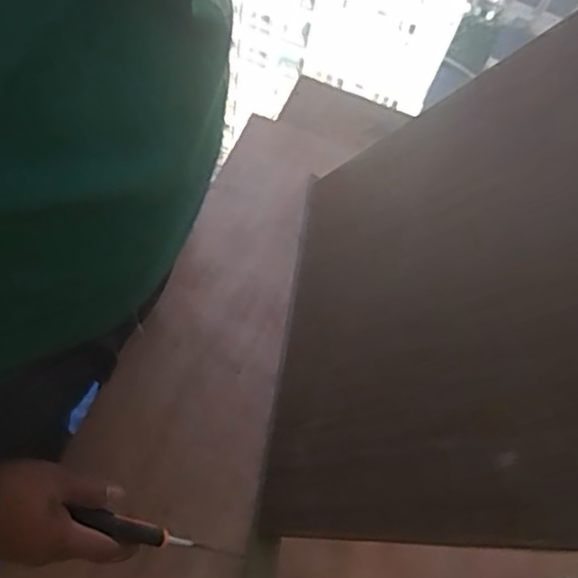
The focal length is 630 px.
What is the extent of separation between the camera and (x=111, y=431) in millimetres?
597

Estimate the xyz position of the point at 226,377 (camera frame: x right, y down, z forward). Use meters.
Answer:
(-0.064, 0.091, 0.638)

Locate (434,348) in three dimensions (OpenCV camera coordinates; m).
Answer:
(0.115, 0.049, 0.518)

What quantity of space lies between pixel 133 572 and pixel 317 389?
240mm

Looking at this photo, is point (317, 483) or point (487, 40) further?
point (487, 40)

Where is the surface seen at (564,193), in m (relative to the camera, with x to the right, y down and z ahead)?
(0.188, -0.064, 0.470)

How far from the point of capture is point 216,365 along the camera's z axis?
644mm

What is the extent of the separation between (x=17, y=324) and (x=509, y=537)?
0.318 meters

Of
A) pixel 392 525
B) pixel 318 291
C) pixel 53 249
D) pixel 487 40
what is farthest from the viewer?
pixel 487 40

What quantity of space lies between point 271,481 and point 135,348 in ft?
0.641

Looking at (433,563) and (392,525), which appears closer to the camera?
(392,525)

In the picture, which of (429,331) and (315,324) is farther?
(315,324)

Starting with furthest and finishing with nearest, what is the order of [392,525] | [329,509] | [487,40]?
[487,40]
[329,509]
[392,525]

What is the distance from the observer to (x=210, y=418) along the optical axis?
24.19 inches

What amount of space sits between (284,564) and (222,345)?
8.91 inches

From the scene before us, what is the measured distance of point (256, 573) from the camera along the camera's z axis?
551mm

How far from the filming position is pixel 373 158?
0.670 metres

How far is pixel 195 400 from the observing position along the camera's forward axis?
62.3 centimetres

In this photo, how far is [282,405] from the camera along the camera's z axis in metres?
0.626

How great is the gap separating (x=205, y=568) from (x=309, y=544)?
0.097 m

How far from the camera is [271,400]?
0.631 meters

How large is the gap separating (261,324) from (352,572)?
26.0 cm

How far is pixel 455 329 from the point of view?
19.92 inches
